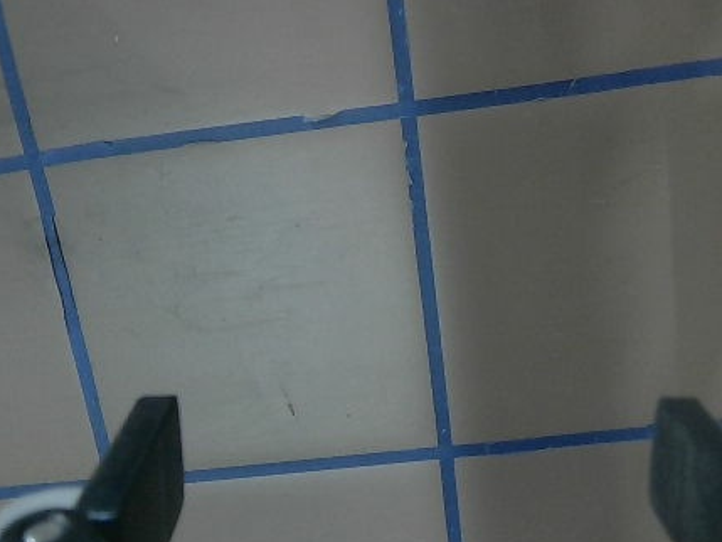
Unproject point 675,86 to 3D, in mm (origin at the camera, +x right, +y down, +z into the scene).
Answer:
(189, -111, 465)

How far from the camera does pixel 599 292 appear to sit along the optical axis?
49.6cm

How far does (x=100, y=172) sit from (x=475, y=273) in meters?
0.247

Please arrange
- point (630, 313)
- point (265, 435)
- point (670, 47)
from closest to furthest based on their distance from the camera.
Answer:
point (670, 47), point (630, 313), point (265, 435)

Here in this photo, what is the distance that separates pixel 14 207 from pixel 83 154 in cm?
5.9

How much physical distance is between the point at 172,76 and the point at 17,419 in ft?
0.850

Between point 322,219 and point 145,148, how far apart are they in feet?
0.392

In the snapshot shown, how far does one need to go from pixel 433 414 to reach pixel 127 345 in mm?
209

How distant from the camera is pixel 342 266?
1.640ft

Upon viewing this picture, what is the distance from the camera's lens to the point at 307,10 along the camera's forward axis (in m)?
0.460

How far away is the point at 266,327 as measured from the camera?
20.17 inches

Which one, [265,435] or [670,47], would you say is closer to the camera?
[670,47]

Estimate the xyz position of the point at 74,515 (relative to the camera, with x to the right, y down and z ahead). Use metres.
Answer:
(-0.037, 0.032, 0.103)

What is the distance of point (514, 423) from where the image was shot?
1.705ft

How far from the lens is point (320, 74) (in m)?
0.470

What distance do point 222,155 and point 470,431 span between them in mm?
242

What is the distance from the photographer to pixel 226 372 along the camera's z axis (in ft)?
1.710

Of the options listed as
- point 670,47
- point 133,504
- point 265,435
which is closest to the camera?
point 133,504

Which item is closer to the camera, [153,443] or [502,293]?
[153,443]

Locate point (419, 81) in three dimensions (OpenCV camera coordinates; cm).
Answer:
(3.6, -11.5, 46.9)

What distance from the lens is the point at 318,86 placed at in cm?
47.2

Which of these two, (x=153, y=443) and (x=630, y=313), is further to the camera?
(x=630, y=313)

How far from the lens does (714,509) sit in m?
0.119
